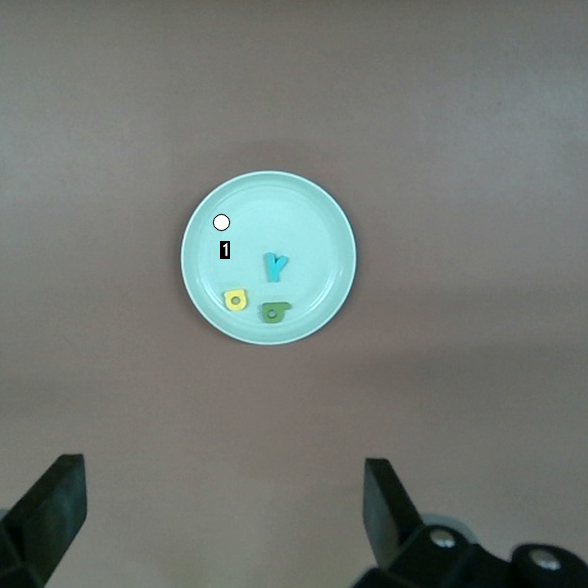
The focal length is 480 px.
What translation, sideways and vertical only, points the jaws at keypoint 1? Left: 3.0 centimeters, then up: 9.9 centimeters
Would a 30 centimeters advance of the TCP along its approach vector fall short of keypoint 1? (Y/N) Y
